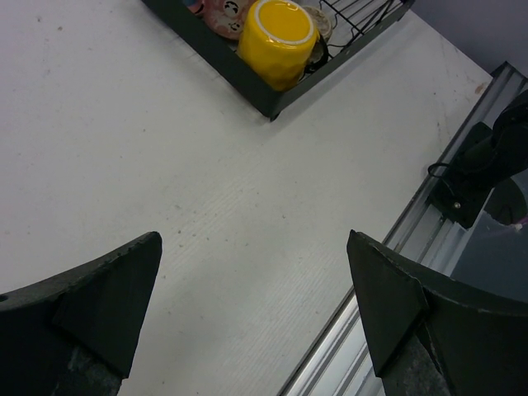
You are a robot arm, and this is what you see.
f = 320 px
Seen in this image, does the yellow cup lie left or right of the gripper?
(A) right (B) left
A
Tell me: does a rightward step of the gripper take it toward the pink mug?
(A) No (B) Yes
A
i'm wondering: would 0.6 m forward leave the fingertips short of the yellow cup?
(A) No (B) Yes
A
